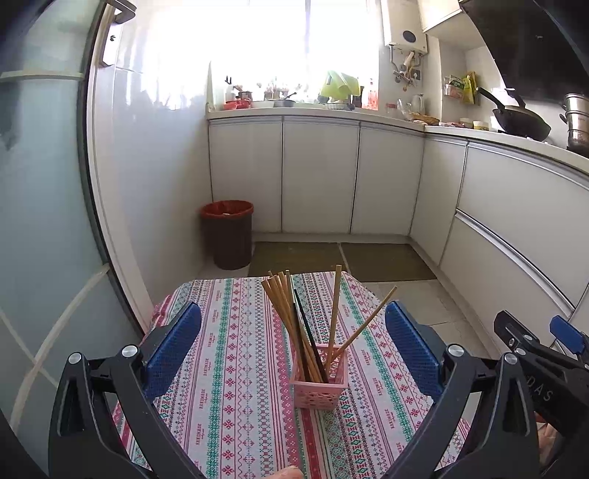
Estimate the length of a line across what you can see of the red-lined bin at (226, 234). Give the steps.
Physical size ≈ 38.2 cm
Opposite edges: (226, 200), (226, 270)
Size in the image = 270 − 200 = 70 px
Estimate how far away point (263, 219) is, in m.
1.325
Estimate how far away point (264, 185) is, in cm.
122.6
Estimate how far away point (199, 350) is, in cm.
40.8
